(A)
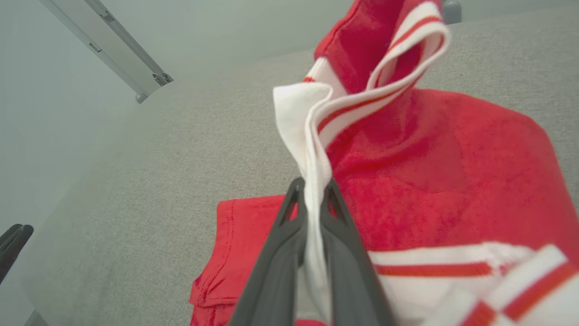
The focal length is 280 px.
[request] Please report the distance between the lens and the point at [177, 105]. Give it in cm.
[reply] Roughly 51.3 centimetres.
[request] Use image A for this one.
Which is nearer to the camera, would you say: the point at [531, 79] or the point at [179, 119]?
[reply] The point at [531, 79].
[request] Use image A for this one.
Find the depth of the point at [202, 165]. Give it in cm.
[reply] Roughly 35.0 centimetres.
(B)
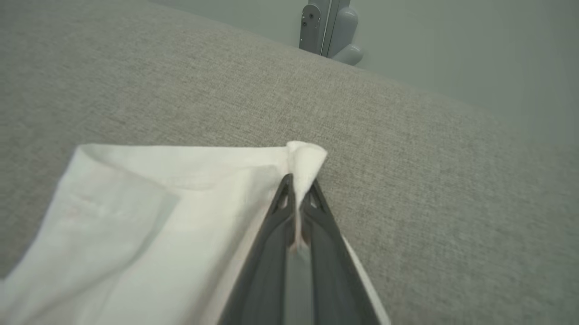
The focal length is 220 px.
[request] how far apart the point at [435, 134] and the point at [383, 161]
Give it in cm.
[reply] Roughly 4.6 centimetres.
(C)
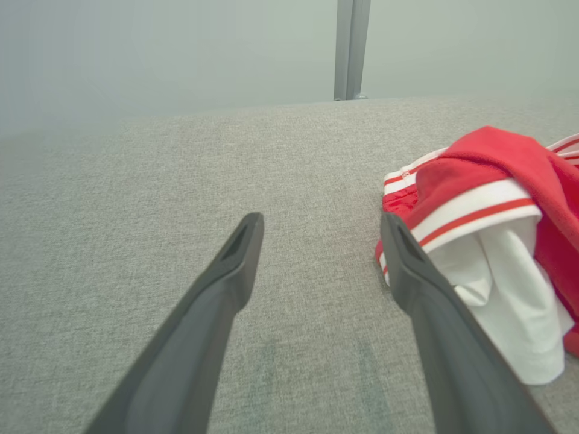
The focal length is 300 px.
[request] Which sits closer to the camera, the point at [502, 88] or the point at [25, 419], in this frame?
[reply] The point at [25, 419].
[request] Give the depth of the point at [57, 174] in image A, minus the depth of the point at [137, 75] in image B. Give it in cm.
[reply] 65.3 centimetres.
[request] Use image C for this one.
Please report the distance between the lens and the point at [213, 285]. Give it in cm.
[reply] Roughly 7.6 centimetres.
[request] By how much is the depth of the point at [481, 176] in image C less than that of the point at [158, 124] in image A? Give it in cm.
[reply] 37.8 centimetres.
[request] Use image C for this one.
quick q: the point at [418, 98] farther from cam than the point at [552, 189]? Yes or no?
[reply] Yes.
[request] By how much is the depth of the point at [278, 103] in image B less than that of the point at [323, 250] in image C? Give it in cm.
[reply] 5.0 centimetres.
